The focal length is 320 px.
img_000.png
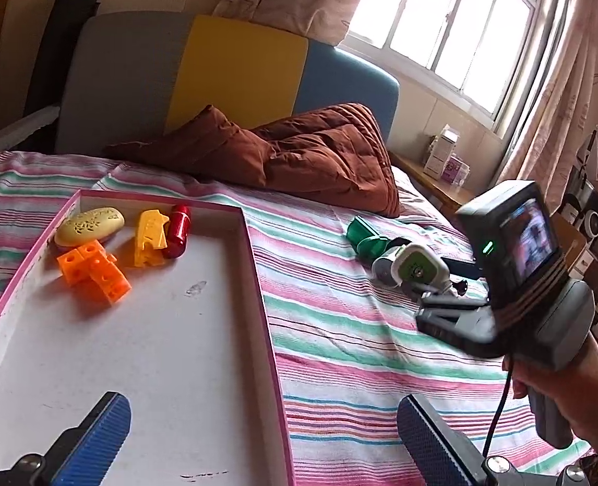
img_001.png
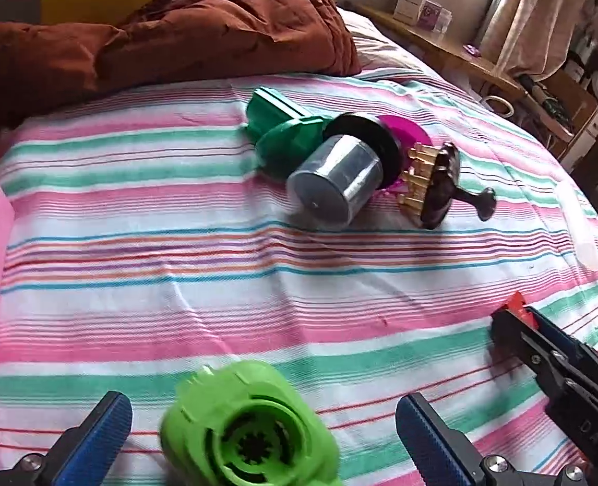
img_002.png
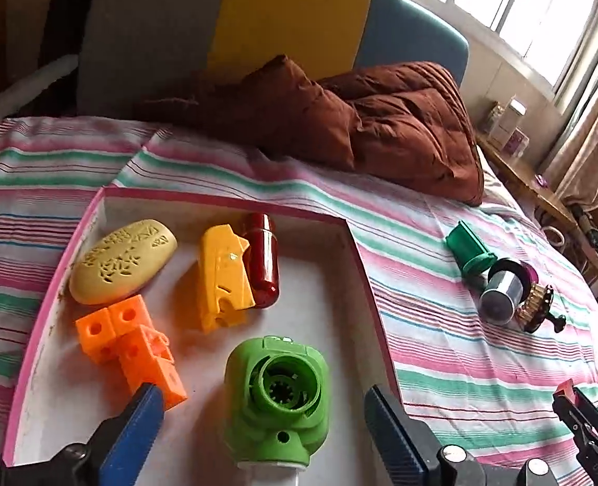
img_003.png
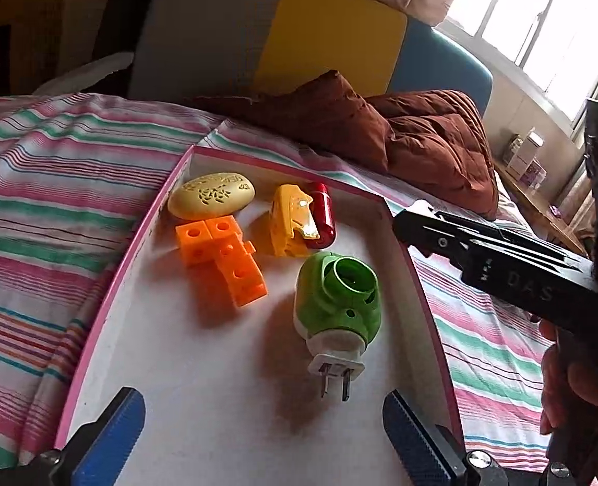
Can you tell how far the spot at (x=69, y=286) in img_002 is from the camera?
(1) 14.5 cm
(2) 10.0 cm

1

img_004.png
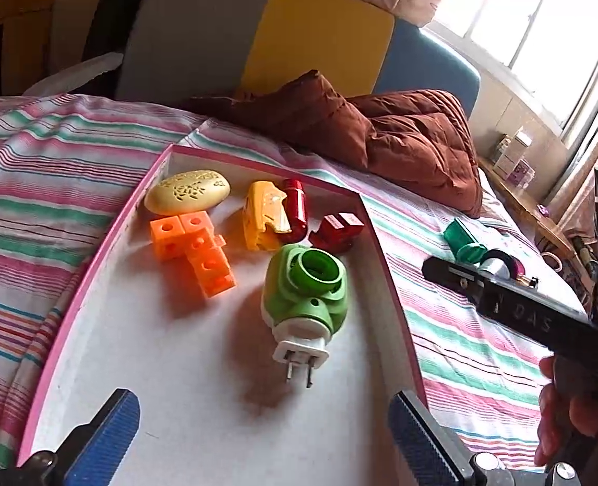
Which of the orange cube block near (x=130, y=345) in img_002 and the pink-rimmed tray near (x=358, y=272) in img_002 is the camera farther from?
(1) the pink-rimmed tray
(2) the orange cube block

1

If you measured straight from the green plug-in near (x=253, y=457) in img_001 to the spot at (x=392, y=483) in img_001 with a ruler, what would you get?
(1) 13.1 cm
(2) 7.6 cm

2

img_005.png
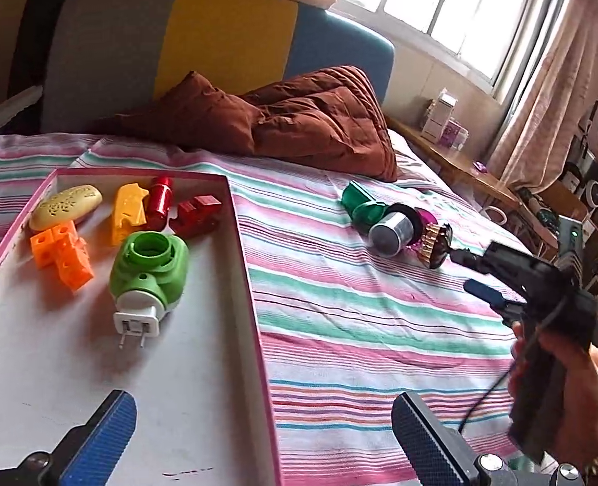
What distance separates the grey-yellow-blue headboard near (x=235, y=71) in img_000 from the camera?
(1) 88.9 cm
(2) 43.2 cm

1

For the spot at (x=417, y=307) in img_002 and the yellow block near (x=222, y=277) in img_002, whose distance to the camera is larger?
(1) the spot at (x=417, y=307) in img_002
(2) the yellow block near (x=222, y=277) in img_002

1

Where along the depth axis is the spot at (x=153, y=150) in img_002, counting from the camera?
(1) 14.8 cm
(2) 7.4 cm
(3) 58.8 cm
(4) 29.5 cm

4

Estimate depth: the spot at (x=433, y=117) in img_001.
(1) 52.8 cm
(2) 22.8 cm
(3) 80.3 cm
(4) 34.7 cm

4

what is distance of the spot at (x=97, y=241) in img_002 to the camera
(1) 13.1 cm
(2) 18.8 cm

2

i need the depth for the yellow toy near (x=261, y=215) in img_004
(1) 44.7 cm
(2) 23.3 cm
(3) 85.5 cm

2

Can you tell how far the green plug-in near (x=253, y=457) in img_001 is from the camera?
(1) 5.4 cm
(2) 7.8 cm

2

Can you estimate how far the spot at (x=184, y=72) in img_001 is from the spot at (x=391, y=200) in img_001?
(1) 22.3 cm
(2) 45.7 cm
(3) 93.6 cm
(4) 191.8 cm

1

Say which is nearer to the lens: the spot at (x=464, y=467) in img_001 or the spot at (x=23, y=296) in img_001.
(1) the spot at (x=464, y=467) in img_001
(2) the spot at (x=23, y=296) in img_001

1

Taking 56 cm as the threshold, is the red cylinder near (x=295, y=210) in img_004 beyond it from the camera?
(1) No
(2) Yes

1

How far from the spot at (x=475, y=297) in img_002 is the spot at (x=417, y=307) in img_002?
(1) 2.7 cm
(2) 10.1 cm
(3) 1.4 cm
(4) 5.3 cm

2

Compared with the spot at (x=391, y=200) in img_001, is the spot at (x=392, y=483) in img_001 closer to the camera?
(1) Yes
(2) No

1

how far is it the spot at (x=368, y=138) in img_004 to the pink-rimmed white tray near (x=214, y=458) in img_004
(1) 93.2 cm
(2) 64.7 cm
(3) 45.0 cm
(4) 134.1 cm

3

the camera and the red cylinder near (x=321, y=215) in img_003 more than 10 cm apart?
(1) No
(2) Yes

2

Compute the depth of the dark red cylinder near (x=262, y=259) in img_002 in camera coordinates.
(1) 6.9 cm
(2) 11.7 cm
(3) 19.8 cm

3

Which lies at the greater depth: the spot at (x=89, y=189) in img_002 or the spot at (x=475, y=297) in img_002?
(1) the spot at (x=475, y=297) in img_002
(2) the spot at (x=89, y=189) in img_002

1

